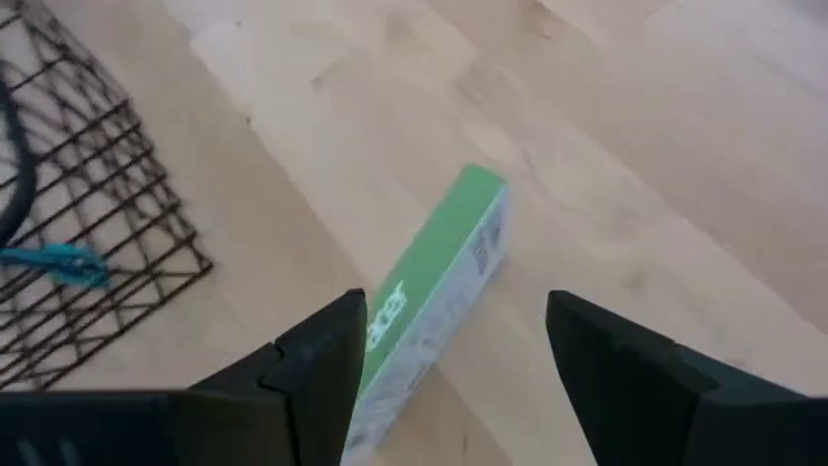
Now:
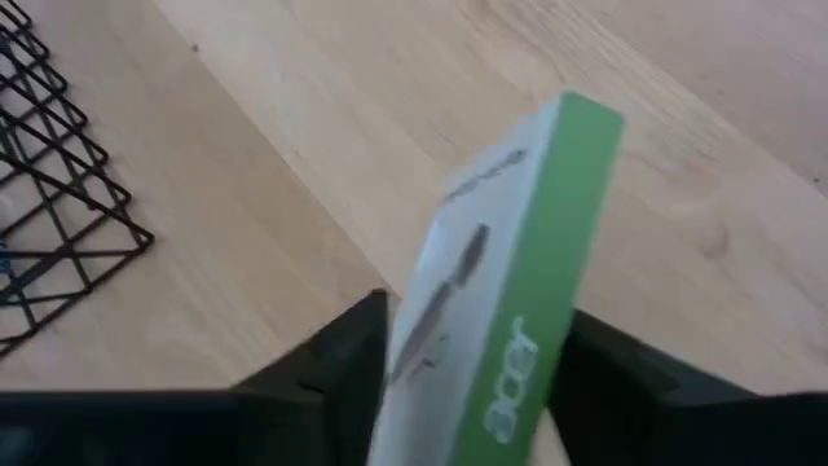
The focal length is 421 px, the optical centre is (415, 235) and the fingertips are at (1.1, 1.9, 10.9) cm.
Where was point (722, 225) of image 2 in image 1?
[636, 266]
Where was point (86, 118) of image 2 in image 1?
[165, 172]
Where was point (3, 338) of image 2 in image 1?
[99, 336]
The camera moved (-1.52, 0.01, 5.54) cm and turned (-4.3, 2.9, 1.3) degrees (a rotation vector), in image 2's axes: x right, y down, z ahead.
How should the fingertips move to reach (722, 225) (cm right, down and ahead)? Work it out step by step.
Match in image 1: (636, 266)
Lens distortion: small
Without the rotation = (636, 266) rotated by (4.3, -2.9, -1.3) degrees = (609, 229)
Shift in x = 609 − 722 = -113 px
Pixels from centre = 609 − 415 = 194 px
Depth = (focal length × move right − pixels from centre × move ahead) / shift = (421 × (-1.52) − 194 × 5.54) / (-113) = (-639.92 − 1074.76) / (-113) = -1714.68 / (-113) = 15.2 cm
Right of the camera ≈ 11.3 cm
Down from the camera ≈ -0.4 cm
Offset = (right, down, depth) − fingertips = (11.3, -0.4, 15.2) − (1.1, 1.9, 10.9) = (10.2, -2.3, 4.3) cm
Between the fingers? no
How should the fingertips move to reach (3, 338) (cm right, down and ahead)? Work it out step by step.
Match in image 1: (99, 336)
Lens distortion: small
Without the rotation = (99, 336) rotated by (4.3, -2.9, -1.3) degrees = (72, 314)
Shift in x = 72 − 3 = 69 px
Pixels from centre = 72 − 415 = -343 px
Depth = (focal length × move right − pixels from centre × move ahead) / shift = (421 × (-1.52) − (-343) × 5.54) / 69 = (-639.92 − (-1900.22)) / 69 = 1260.3 / 69 = 18.3 cm
Right of the camera ≈ -18.1 cm
Down from the camera ≈ 4.5 cm
Offset = (right, down, depth) − fingertips = (-18.1, 4.5, 18.3) − (1.1, 1.9, 10.9) = (-19.2, 2.6, 7.4) cm
Between the fingers? no
